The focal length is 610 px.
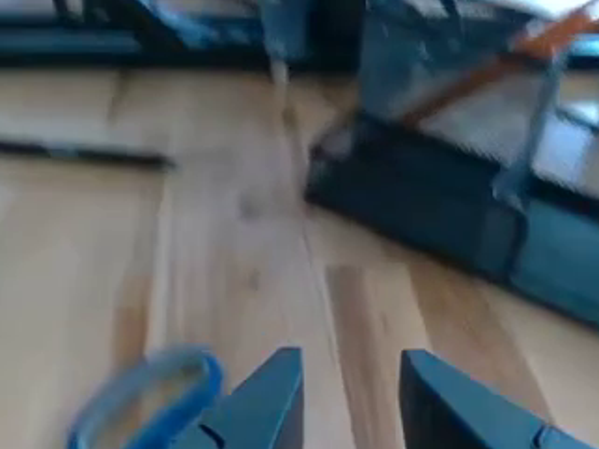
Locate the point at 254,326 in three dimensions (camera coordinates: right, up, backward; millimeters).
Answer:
(-21, -49, -286)

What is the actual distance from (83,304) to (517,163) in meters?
0.233

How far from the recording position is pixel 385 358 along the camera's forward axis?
0.276m

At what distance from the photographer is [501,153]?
1.146 feet

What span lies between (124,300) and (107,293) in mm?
10

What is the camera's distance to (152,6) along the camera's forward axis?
0.459m

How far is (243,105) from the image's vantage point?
0.445 m

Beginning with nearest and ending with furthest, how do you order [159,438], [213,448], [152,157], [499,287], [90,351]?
[213,448], [159,438], [90,351], [499,287], [152,157]

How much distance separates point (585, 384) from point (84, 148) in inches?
12.29

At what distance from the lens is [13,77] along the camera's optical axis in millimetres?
461

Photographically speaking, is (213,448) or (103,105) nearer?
(213,448)

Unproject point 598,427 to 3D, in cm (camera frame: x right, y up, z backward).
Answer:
(12.8, -8.7, -25.2)

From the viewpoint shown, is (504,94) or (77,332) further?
(504,94)

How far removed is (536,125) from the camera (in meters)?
0.331

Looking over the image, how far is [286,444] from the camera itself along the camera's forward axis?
0.239 feet

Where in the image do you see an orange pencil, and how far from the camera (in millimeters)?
(538, 40), 293 millimeters

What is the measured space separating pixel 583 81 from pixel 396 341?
1.105 feet

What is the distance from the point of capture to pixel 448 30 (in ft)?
1.040
